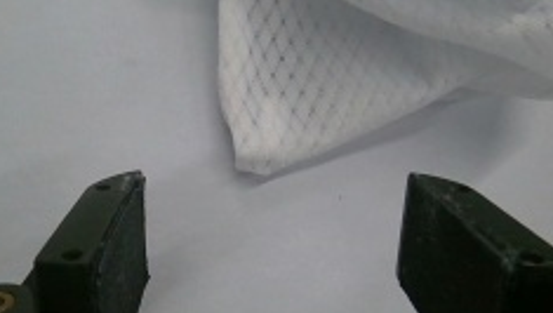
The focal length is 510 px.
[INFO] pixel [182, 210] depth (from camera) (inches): 5.8
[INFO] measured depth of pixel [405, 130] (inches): 8.0
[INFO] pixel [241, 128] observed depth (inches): 6.4
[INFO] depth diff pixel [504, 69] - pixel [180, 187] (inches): 1.4
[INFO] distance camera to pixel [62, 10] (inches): 6.3
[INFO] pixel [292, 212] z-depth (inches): 6.4
